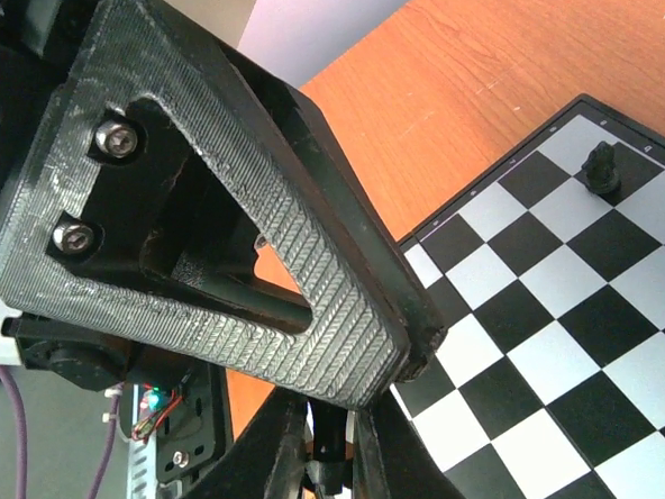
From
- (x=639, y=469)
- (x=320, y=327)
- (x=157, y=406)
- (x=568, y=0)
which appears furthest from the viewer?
(x=157, y=406)

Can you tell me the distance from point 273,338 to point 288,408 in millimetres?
12

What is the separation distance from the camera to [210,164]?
0.073m

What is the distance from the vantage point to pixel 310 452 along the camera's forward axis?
3.50 inches

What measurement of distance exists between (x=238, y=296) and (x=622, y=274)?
205mm

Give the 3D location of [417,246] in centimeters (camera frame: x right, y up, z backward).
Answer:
(5.8, 0.2, -30.3)

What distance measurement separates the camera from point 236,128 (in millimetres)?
71

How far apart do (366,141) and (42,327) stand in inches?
11.53

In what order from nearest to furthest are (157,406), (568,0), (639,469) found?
(639,469)
(568,0)
(157,406)

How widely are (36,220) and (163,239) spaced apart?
3.8 centimetres

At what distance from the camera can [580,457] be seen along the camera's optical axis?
202mm

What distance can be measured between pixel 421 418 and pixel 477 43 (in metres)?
0.312

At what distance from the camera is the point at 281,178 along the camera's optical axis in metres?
0.071

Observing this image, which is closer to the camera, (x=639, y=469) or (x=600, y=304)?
(x=639, y=469)

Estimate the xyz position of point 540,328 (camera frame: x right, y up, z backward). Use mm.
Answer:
(111, -42, -235)

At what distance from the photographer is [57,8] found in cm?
7.2

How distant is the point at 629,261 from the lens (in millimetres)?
225

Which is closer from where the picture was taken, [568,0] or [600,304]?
[600,304]

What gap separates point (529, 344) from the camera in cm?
23.5

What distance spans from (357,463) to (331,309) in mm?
35

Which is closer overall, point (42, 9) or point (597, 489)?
point (42, 9)

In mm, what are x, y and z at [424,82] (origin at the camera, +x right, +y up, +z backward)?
(82, 150, -394)

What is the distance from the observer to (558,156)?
0.891ft
